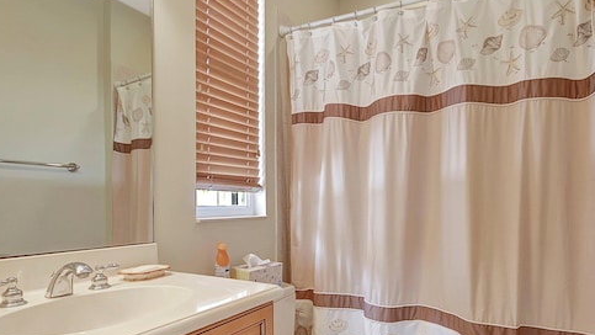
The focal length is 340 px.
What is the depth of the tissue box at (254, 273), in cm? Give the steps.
Edges: (232, 267), (282, 275)
Real size: about 23.1 cm
Size in pixels = sqrt((282 - 232)^2 + (275 - 267)^2) = 51 px
Distance from the camera = focal length * real size / size in pixels = 340 * 23.1 / 51 = 154.0 cm
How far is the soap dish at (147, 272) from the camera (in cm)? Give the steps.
Edges: (120, 276), (169, 268)
Real size: about 16.2 cm
Size in pixels = sqrt((169 - 120)^2 + (276 - 268)^2) = 50 px
Distance from the camera = focal length * real size / size in pixels = 340 * 16.2 / 50 = 110.2 cm
